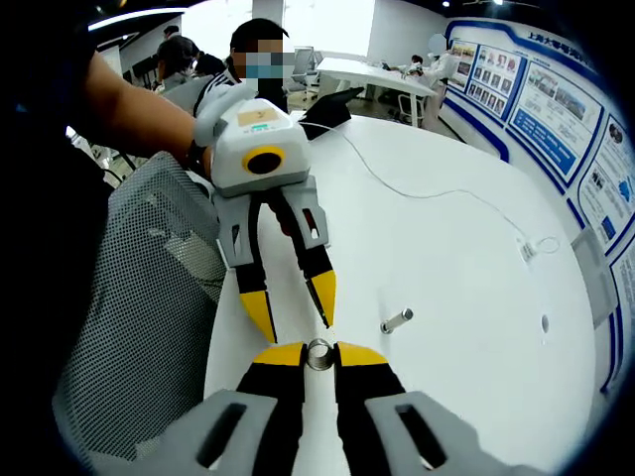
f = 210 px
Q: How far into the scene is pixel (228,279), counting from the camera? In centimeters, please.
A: Looks like 24.8 centimeters.
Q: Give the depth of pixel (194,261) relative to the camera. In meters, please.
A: The depth is 0.233 meters.
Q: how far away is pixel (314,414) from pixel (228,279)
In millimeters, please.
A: Around 191 millimeters.
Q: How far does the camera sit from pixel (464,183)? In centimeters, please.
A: Around 42.5 centimeters.
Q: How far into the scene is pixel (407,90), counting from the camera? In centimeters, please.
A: About 143.5 centimeters.
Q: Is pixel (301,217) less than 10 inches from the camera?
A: Yes
